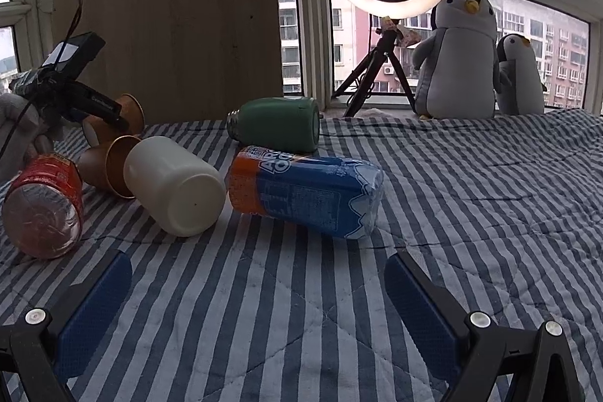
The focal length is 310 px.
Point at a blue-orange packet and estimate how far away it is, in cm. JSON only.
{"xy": [333, 195], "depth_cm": 22.1}
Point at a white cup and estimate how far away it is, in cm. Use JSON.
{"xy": [182, 191], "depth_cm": 24.3}
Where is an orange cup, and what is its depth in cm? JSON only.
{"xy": [100, 166], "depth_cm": 30.9}
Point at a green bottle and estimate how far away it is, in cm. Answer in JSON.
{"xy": [278, 124], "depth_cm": 39.9}
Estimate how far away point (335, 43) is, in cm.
60.5
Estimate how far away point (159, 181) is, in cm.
24.3
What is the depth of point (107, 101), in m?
0.346
